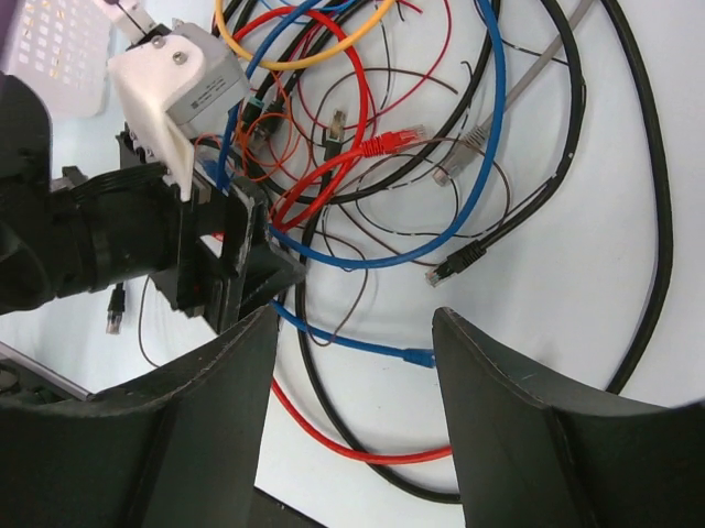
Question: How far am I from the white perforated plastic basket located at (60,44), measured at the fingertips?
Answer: Around 0.40 meters.

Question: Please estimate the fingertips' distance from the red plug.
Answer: Around 0.18 meters.

